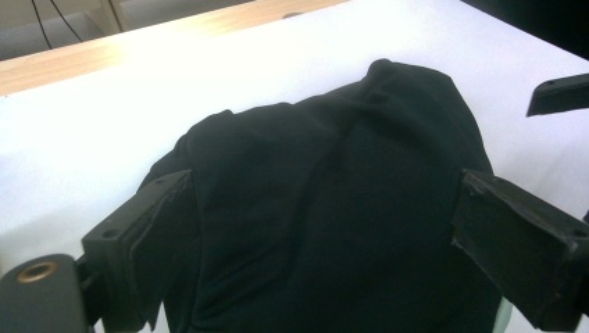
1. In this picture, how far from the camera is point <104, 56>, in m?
0.354 m
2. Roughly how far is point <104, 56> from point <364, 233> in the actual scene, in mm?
357 mm
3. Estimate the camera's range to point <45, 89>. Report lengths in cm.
28.4 cm
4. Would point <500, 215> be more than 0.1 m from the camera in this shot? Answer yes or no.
No
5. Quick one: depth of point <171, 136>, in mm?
262 mm
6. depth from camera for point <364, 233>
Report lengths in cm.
20.7 cm
